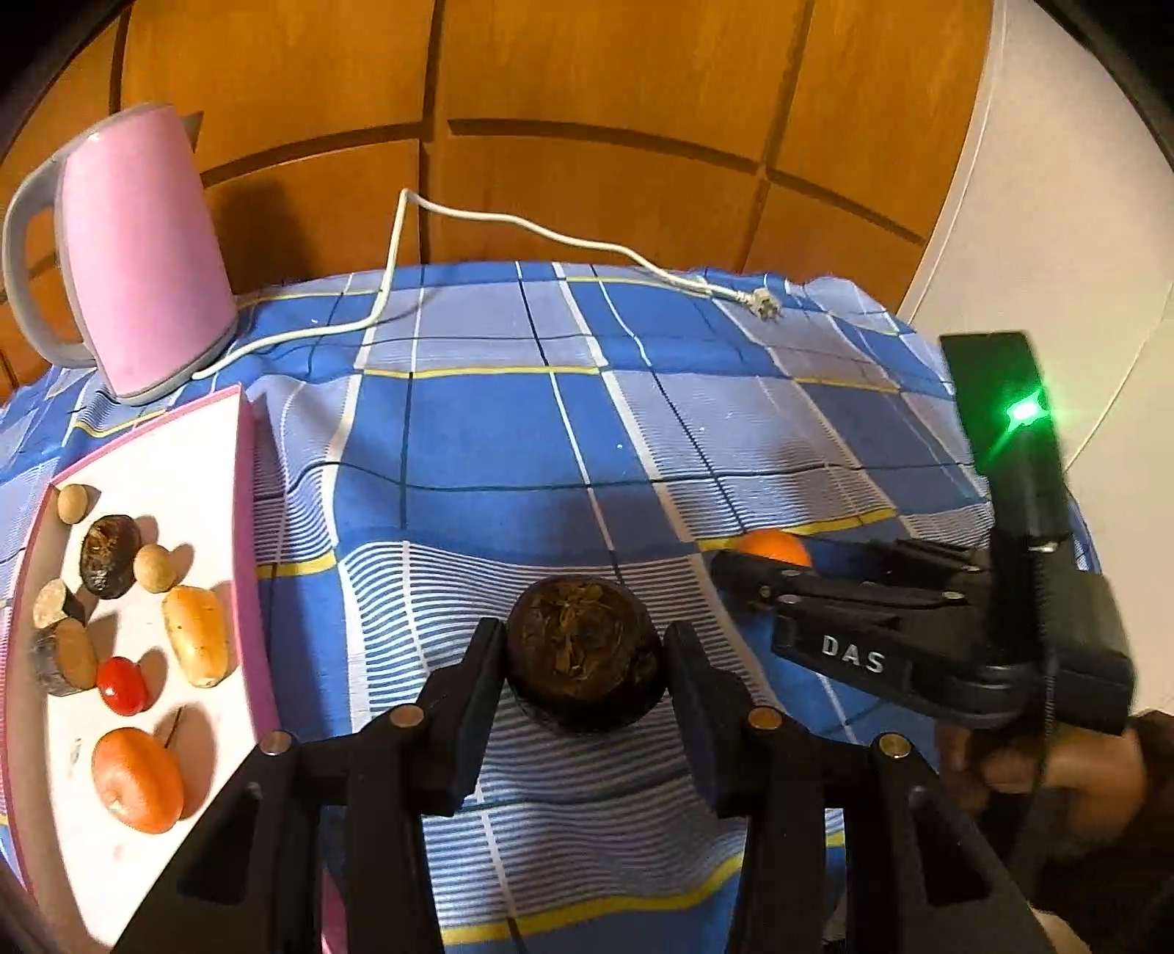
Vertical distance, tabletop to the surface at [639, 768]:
1.7 centimetres
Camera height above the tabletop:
17.3 centimetres
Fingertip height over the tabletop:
5.2 centimetres
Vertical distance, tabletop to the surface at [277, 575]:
0.0 centimetres
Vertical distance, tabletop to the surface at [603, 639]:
7.2 centimetres
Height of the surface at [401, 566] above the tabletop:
2.9 centimetres
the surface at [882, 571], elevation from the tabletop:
4.6 centimetres
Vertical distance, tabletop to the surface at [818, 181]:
17.8 centimetres
